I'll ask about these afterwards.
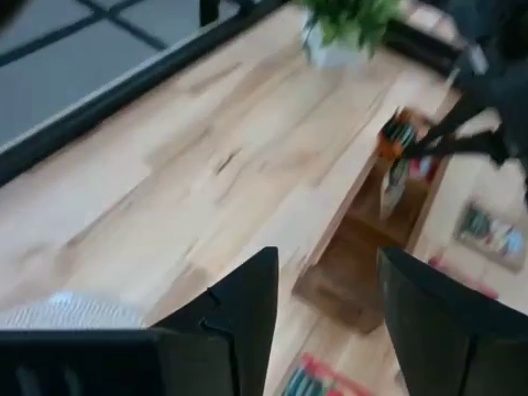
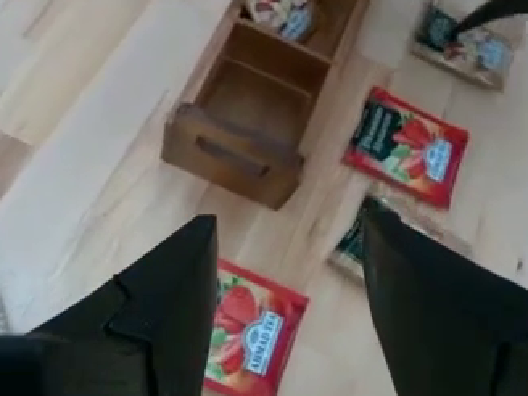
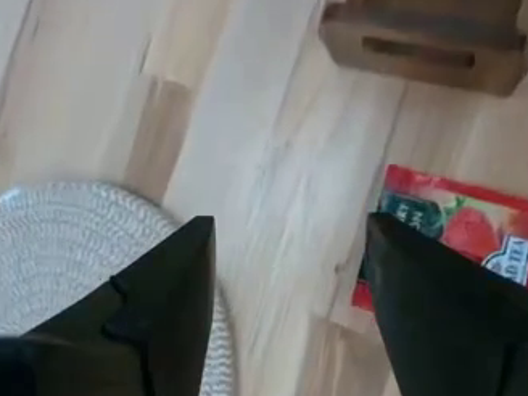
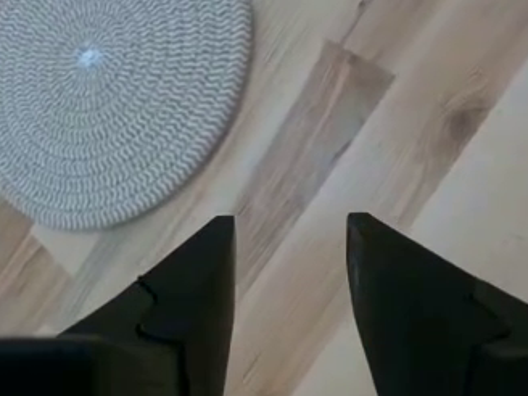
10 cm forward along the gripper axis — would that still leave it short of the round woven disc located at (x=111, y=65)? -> Yes.
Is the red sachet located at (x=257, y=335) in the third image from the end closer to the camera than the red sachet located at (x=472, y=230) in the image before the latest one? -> No.
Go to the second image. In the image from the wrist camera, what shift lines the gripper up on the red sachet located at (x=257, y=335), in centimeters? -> 0.5 to the left, 13.4 down
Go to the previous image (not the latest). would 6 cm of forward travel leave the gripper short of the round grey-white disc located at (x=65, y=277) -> Yes.
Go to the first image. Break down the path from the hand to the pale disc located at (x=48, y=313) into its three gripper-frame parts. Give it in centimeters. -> 21.2 to the left, 12.6 down, 14.0 forward
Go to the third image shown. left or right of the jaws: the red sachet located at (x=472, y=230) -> right
